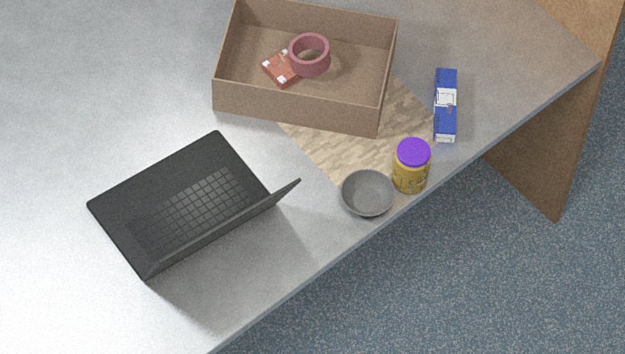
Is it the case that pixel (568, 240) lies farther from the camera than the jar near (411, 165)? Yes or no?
Yes
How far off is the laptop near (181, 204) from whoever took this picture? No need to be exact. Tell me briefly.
Along the camera's viewing axis, the laptop near (181, 204) is 3.5 m out.
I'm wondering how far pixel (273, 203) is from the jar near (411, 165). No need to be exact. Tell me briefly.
The distance from the jar near (411, 165) to pixel (273, 203) is 0.3 m.
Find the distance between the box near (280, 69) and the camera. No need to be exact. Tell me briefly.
Along the camera's viewing axis, the box near (280, 69) is 3.7 m out.
